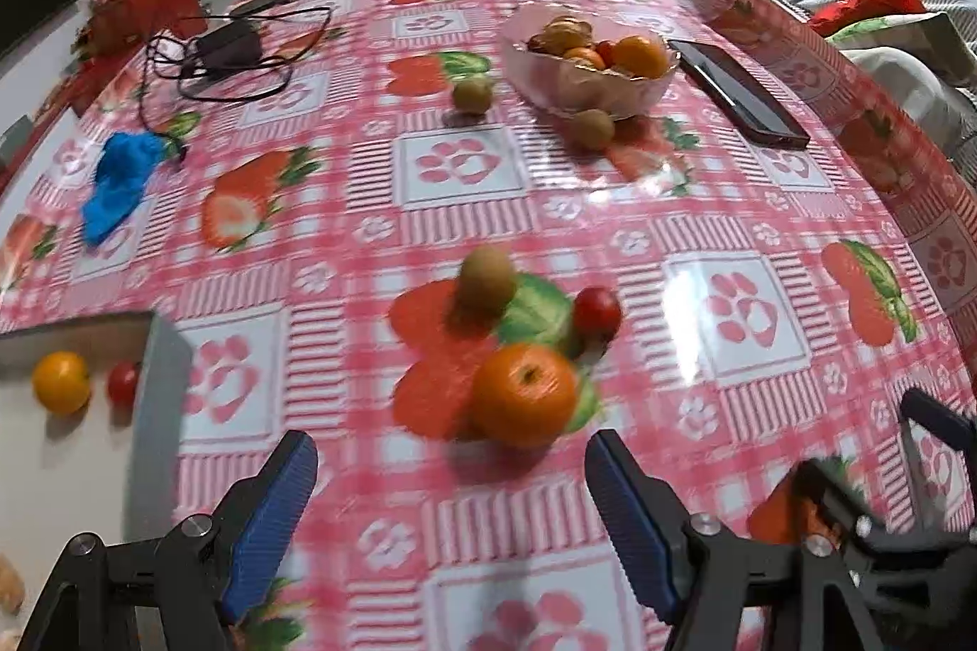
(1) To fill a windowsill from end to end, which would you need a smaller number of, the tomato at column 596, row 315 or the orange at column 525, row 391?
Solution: the orange
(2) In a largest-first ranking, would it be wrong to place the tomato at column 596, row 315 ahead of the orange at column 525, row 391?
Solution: yes
